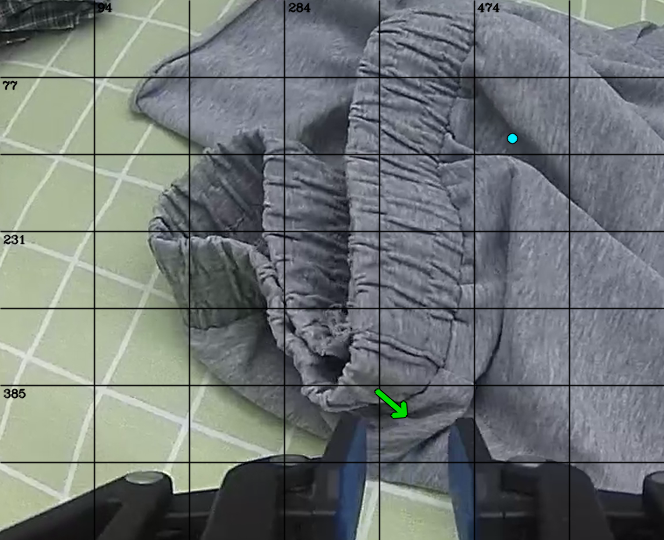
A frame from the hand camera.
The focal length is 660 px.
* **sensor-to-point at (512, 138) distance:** 254 millimeters
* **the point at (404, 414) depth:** 223 millimeters
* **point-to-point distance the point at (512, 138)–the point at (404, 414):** 118 millimeters
